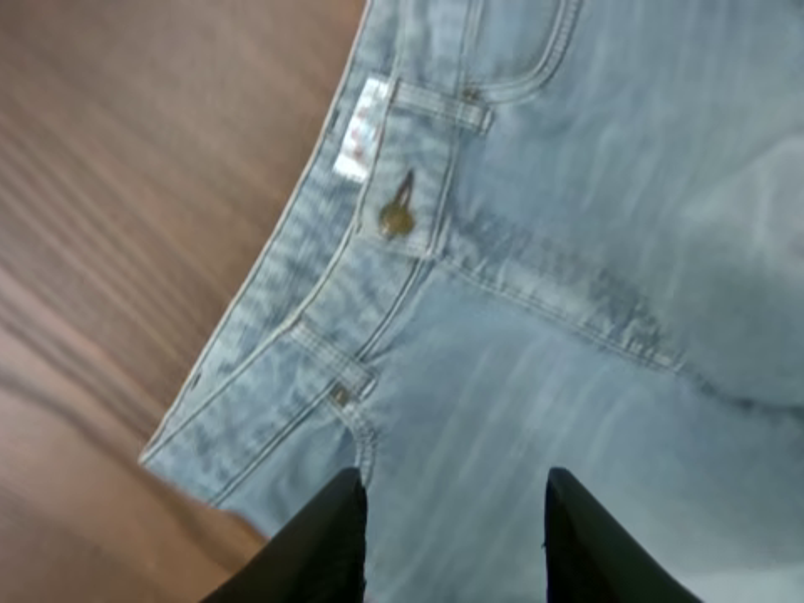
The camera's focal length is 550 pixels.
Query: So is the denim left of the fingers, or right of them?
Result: right
